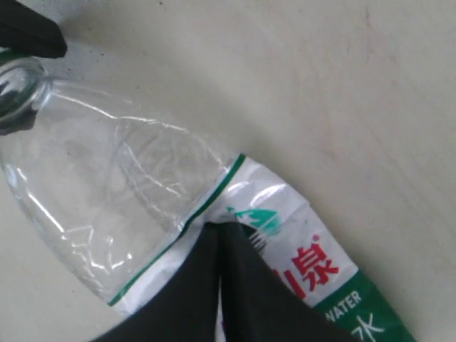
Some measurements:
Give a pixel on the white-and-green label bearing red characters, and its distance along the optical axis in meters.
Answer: (317, 264), 0.102 meters
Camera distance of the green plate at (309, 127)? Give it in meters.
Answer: Not visible.
